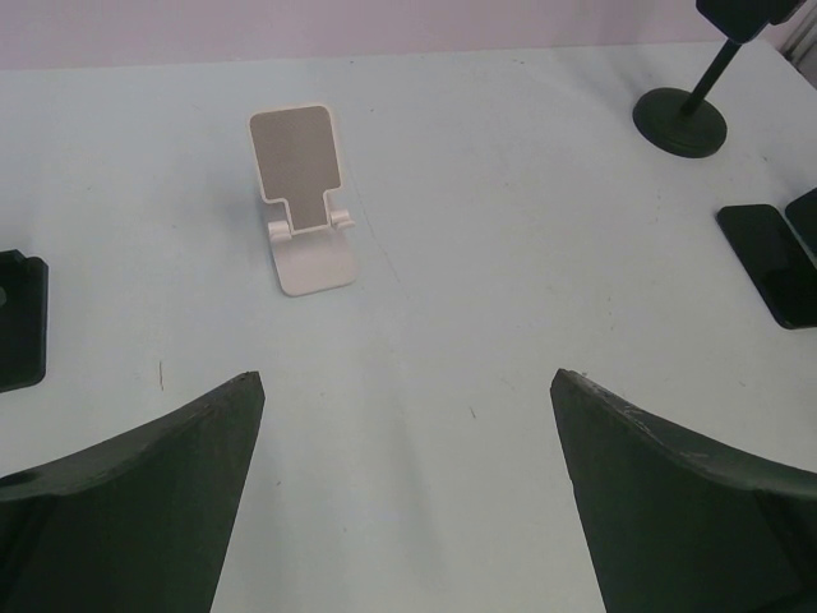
What is the lateral distance, with direction, from the gripper tips to the small white stand at 294,139? [metres] Answer in a sentence. Answer: Taken left-right from the claw, the small white stand at 294,139 is located 0.087 m left.
